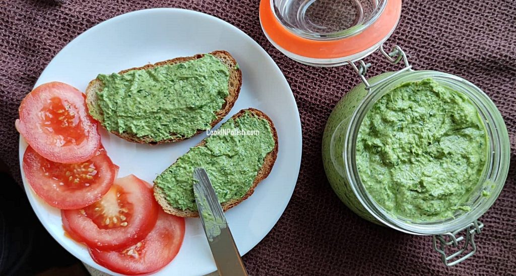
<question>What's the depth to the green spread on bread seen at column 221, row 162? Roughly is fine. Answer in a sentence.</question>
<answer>The green spread on bread seen at column 221, row 162 lies at roughly 429 mm from the camera.</answer>
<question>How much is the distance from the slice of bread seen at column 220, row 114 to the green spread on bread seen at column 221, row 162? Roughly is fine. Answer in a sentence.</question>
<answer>The slice of bread seen at column 220, row 114 and the green spread on bread seen at column 221, row 162 are 38 mm apart.</answer>
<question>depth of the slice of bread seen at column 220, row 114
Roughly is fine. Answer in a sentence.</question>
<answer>Seen from the camera, the slice of bread seen at column 220, row 114 lies at a depth of 443 mm.</answer>
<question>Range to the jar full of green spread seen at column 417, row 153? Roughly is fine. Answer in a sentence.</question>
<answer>The z-distance from the camera to the jar full of green spread seen at column 417, row 153 is 379 mm.</answer>
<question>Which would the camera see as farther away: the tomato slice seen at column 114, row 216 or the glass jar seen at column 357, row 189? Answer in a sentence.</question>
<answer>Of the two, the tomato slice seen at column 114, row 216 and the glass jar seen at column 357, row 189, the farther is the tomato slice.</answer>
